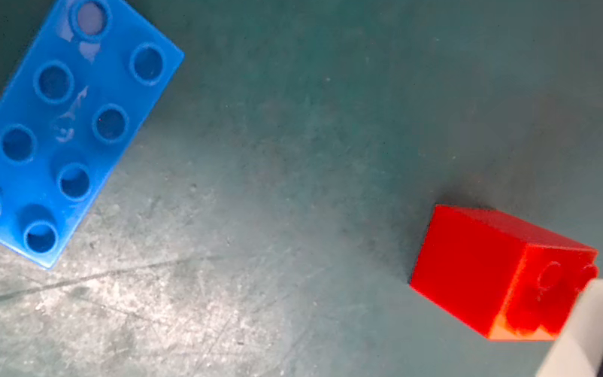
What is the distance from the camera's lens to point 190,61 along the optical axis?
0.473 feet

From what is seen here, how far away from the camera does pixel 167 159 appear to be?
0.147 meters

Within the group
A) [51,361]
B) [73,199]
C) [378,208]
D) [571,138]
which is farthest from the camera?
[571,138]

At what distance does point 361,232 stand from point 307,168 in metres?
0.033

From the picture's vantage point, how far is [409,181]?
0.193m

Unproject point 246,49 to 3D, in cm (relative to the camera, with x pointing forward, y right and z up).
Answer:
(15.1, -1.7, 3.7)

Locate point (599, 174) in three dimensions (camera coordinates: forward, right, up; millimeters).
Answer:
(237, 111, 3)

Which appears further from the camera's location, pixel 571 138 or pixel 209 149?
pixel 571 138

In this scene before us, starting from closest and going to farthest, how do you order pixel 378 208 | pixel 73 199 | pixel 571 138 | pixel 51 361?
pixel 73 199 < pixel 51 361 < pixel 378 208 < pixel 571 138

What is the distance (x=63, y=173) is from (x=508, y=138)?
0.523 ft

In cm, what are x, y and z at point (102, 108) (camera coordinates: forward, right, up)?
(11.4, -4.7, 1.8)

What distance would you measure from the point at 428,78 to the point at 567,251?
0.067 metres

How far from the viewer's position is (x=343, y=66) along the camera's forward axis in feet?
0.552

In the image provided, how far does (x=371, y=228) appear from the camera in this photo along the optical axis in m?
0.191

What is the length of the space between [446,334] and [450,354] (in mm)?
11

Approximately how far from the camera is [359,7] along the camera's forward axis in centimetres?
16.6

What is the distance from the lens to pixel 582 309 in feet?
0.527

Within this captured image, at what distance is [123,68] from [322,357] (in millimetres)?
129

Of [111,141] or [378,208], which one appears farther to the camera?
[378,208]

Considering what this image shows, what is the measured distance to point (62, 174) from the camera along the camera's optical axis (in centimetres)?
11.2

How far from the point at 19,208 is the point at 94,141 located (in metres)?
0.024

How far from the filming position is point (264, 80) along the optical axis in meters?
0.156

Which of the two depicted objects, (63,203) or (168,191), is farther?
(168,191)
